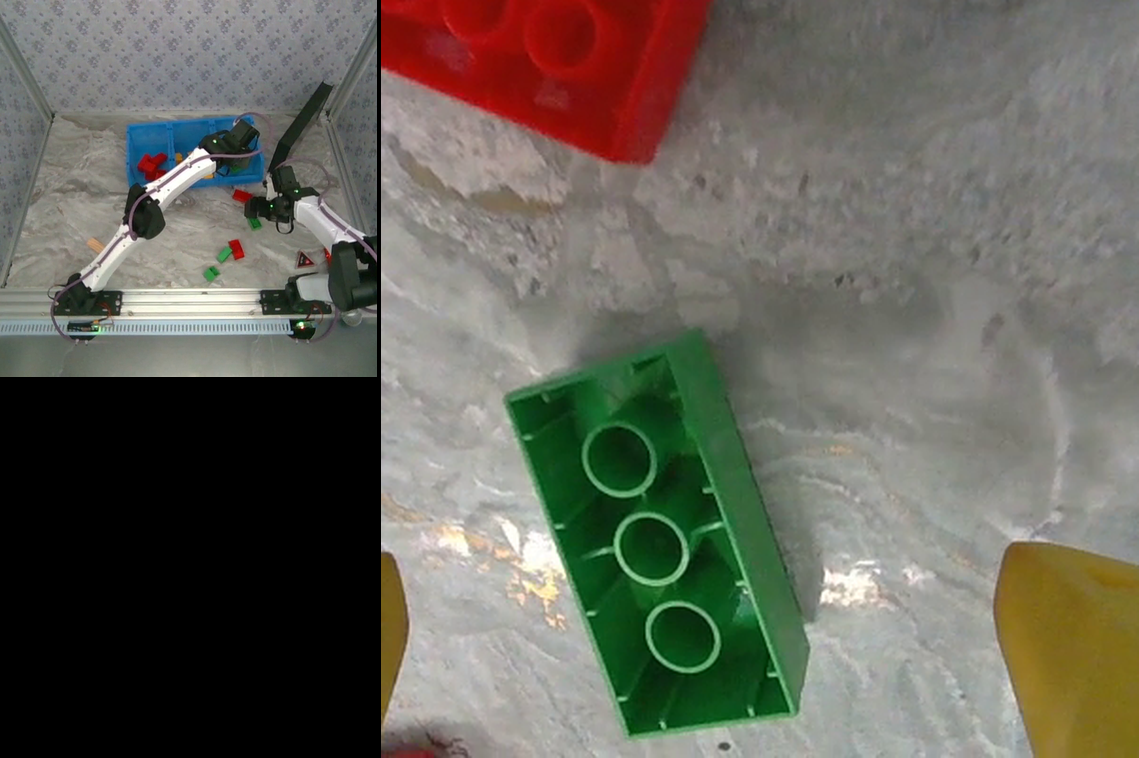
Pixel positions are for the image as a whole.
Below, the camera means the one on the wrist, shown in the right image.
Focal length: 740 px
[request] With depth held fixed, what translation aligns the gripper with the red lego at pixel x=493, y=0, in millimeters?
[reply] Left: 33mm, up: 66mm
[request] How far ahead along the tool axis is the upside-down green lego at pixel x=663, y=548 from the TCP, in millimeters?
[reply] 30mm
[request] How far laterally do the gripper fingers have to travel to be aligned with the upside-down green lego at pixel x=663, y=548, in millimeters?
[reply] Left: 6mm
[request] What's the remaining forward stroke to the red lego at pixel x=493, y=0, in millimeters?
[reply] 59mm
